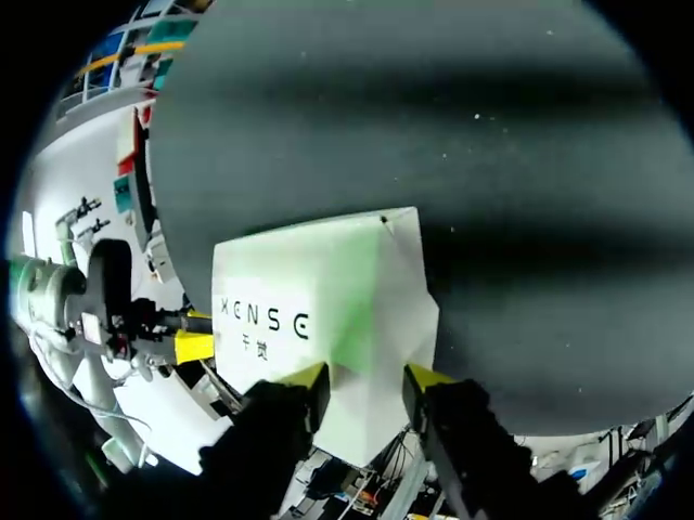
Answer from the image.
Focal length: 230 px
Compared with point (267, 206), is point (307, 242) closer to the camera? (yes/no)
yes
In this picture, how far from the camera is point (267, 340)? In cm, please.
13.9 centimeters
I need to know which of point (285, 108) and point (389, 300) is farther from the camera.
point (285, 108)
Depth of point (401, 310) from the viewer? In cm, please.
11.7 centimeters
